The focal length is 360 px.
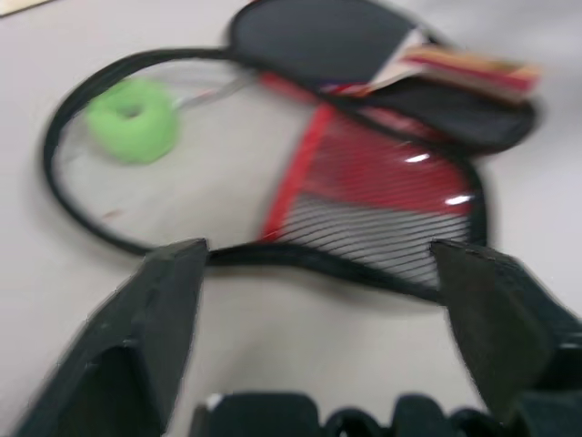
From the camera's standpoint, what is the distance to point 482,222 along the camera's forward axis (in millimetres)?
188

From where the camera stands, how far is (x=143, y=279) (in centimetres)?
7.1

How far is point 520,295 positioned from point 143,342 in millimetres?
69

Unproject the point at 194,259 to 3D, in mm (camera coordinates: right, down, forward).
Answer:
(-24, 10, 90)

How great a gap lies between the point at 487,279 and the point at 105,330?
7.5 cm

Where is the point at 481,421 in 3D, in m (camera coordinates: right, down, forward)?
(0.033, 0.035, 0.061)

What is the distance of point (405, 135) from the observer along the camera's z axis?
228mm

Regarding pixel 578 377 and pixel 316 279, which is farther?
pixel 316 279

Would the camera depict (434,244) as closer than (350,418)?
No

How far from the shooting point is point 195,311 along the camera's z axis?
0.090 m

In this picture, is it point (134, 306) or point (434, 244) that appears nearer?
point (134, 306)

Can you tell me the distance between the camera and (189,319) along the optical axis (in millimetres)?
83

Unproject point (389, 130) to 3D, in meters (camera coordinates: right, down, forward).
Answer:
(0.064, -0.057, 0.231)

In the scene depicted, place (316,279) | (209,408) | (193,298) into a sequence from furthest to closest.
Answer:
1. (316,279)
2. (193,298)
3. (209,408)

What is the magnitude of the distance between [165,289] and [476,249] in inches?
2.79

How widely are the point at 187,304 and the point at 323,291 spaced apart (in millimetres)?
79

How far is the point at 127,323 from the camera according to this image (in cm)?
6.1

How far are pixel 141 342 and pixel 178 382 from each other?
0.78 inches

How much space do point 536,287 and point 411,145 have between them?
0.170 meters

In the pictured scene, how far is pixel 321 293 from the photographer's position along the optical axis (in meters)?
0.150

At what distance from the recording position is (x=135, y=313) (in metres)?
0.063

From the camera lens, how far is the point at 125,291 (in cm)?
6.8

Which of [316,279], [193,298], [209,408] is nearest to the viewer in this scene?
[209,408]
